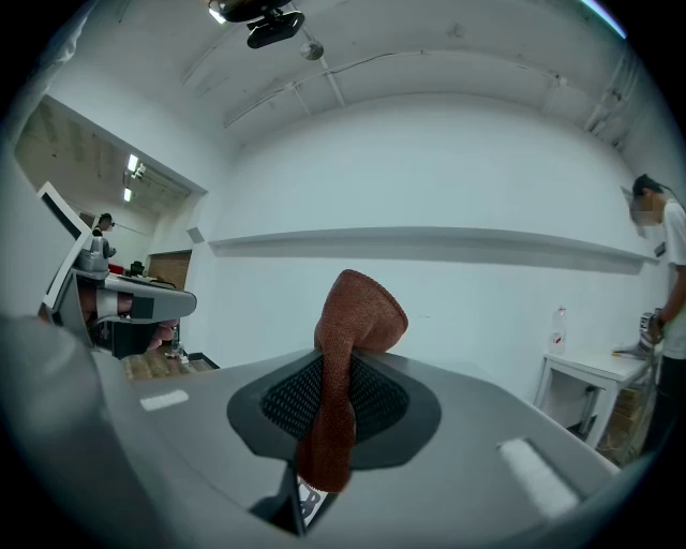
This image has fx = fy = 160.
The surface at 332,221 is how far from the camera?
Roughly 0.990 meters from the viewpoint.
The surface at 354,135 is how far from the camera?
Roughly 1.106 meters from the viewpoint.
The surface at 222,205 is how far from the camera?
Roughly 1.596 meters from the viewpoint.
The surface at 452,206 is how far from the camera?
Roughly 0.753 meters from the viewpoint.
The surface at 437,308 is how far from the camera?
Roughly 0.817 meters from the viewpoint.
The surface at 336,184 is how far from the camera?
Roughly 1.048 meters from the viewpoint.
